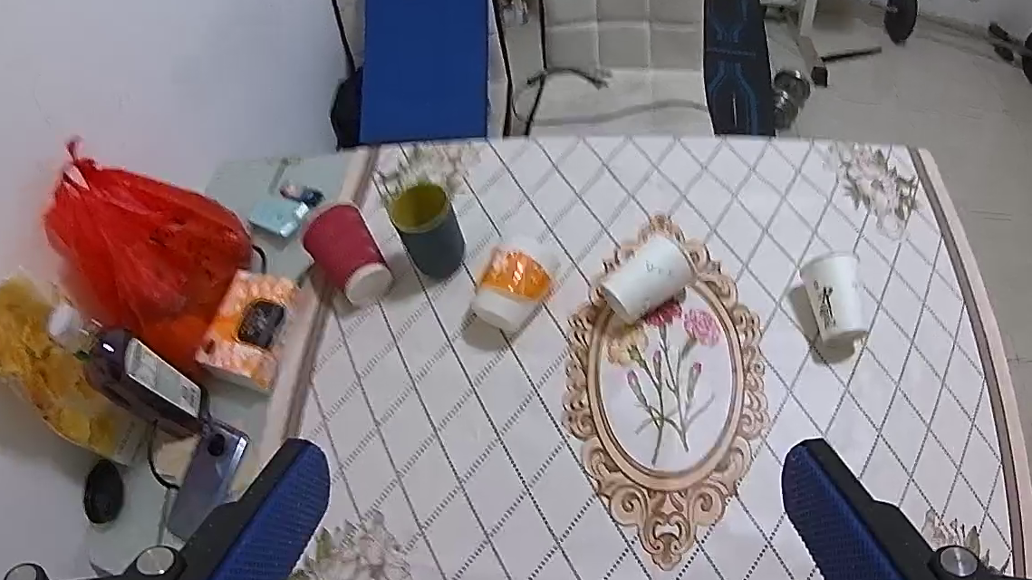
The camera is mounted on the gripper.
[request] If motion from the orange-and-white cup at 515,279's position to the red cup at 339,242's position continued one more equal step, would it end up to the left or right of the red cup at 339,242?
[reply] Left
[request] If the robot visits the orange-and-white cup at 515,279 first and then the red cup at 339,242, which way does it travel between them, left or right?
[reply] Left
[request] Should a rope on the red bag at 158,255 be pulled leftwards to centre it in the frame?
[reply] No
